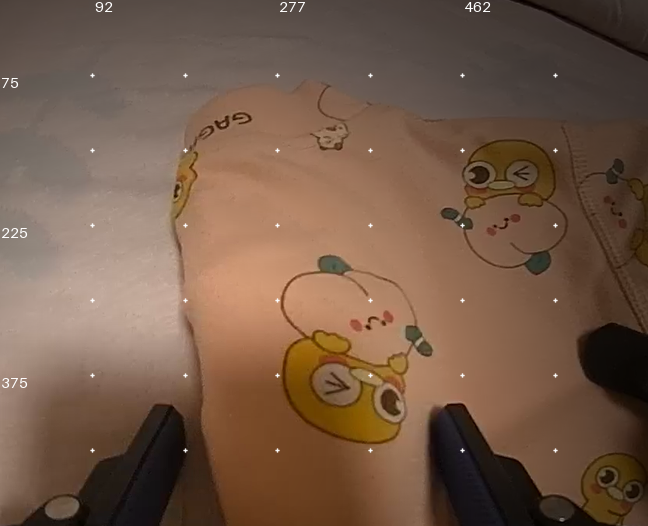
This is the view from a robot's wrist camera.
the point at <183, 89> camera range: 14.3 cm
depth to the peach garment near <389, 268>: 9.7 cm
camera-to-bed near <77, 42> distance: 15.3 cm
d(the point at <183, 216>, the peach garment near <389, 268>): 4.5 cm
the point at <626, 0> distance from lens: 22.6 cm
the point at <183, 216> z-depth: 10.1 cm
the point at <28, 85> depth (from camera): 13.5 cm
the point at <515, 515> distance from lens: 6.0 cm
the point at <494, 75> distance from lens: 18.6 cm
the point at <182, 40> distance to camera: 16.1 cm
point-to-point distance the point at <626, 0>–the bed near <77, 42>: 30.6 cm
